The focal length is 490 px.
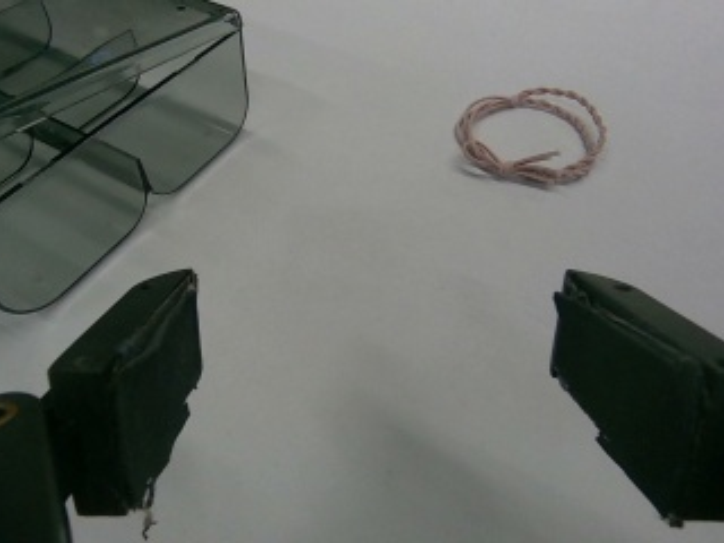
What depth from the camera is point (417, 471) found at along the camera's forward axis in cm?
13.5

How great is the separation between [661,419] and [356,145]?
0.164 meters

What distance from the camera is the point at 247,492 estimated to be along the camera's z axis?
0.128 metres

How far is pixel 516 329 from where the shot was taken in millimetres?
163

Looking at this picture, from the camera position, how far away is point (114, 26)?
20.7 centimetres

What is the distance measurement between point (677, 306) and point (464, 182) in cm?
8.6

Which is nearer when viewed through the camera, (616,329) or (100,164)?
(616,329)

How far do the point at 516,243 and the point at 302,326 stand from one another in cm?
8.5

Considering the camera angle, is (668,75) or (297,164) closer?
(297,164)

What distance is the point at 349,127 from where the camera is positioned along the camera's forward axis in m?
0.217

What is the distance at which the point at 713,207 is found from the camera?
202 mm

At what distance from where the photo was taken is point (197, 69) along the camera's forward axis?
0.539ft

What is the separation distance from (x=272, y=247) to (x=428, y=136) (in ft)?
0.292

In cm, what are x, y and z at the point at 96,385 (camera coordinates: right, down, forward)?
(-3.4, 1.5, 6.1)

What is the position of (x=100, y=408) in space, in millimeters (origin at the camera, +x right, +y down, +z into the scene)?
(-34, 18, 62)

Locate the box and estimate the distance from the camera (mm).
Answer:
(37, 148), 190 mm

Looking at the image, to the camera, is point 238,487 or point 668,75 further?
point 668,75

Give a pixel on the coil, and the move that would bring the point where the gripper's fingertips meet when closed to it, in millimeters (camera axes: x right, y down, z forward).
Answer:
(532, 136), offset (72, -66, 108)

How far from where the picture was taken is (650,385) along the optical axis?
0.072 metres
